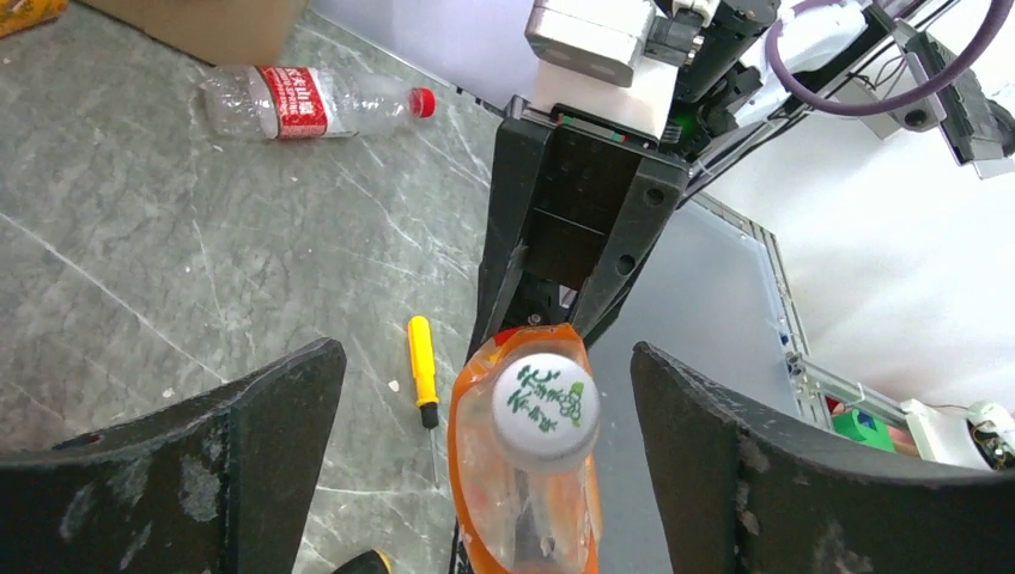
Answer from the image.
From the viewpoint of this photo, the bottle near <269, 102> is 45.4 cm away.
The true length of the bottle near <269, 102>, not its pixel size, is 22.9 cm.
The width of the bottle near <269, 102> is 6.6 cm.
